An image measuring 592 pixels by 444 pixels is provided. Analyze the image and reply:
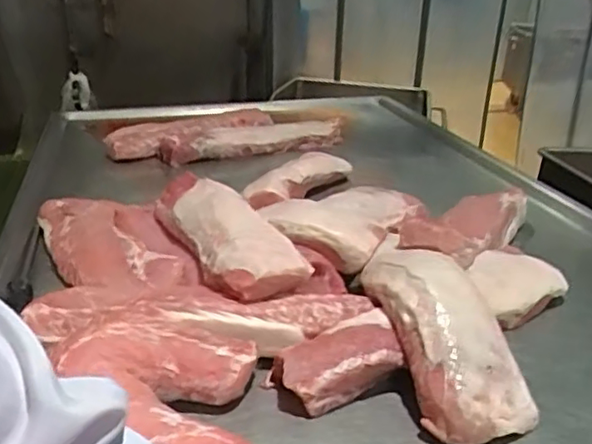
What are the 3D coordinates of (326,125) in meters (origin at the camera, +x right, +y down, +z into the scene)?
(0.090, -0.286, 1.822)

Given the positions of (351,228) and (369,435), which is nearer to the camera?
(369,435)

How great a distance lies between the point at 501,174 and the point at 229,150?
0.698 meters

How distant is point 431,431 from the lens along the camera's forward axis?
2.295ft

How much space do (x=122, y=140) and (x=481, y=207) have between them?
2.887 feet

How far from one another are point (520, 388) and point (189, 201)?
0.584 meters

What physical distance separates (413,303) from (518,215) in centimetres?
54.9

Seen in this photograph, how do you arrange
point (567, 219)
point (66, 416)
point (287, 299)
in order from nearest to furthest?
point (66, 416) < point (287, 299) < point (567, 219)

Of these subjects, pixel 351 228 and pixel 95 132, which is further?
pixel 95 132

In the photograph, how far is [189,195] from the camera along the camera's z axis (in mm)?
1044

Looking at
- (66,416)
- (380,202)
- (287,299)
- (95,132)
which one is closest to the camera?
(66,416)

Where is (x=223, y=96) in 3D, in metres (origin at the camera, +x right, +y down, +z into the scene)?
(-0.272, -0.468, 2.308)

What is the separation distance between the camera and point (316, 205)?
1044 mm

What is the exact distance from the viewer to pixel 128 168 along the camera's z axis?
155.6 centimetres

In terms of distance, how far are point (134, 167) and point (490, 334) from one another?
106.0 centimetres

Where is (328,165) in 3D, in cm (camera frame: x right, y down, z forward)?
(7.7, -13.1, 144.3)

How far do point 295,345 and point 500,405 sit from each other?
256 mm

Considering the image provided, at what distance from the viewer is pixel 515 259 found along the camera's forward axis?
102.6cm

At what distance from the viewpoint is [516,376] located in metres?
0.740

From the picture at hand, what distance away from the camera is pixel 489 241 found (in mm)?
1102

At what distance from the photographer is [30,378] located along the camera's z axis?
0.290 meters

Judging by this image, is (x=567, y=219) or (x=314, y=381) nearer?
(x=314, y=381)

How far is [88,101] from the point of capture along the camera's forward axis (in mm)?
2283
